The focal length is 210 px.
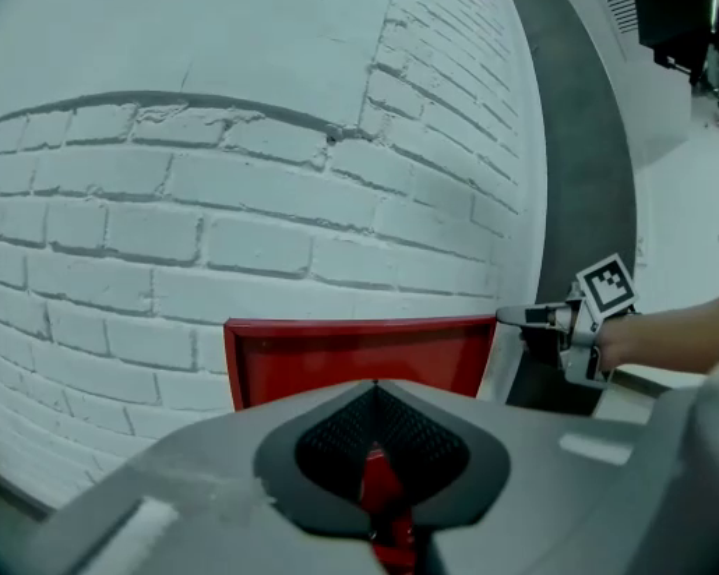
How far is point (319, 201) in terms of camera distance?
0.226 m

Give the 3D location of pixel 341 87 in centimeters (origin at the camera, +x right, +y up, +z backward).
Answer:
(-2.4, 25.1, -19.9)

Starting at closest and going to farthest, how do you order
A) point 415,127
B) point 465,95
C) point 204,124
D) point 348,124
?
point 204,124 → point 348,124 → point 415,127 → point 465,95

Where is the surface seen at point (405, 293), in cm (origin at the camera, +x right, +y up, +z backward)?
(6.5, -0.9, -29.4)

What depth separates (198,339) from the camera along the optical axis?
0.672 feet

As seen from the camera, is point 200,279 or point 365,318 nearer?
point 200,279

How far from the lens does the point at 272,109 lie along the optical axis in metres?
0.181

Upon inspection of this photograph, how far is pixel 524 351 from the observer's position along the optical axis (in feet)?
1.318

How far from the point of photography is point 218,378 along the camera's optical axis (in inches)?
8.68

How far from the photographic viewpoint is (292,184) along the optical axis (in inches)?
8.33

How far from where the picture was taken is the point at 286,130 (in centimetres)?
19.5

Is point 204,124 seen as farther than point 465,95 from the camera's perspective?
No

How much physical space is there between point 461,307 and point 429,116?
318 mm

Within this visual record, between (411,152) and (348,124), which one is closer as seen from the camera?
(348,124)

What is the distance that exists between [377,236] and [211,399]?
0.976 ft

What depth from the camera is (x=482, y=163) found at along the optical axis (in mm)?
309

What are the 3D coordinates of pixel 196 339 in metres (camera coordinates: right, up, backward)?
(-0.184, -0.062, -0.204)

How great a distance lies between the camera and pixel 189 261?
0.187 m

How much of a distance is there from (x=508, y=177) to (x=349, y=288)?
0.396 metres

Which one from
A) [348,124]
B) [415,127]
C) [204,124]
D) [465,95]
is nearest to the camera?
[204,124]

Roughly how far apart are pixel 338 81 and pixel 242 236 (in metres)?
0.228

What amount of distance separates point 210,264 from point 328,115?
219 mm

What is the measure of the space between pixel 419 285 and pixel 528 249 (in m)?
0.297
